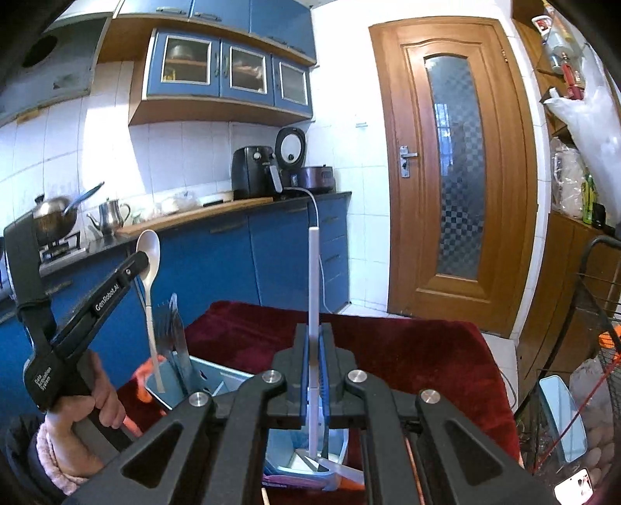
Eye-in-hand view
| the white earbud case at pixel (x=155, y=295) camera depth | No white earbud case in view |
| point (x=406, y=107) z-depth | 39.6 inches |
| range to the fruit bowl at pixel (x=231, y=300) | Not visible |
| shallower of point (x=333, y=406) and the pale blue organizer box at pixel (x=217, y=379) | Point (x=333, y=406) |
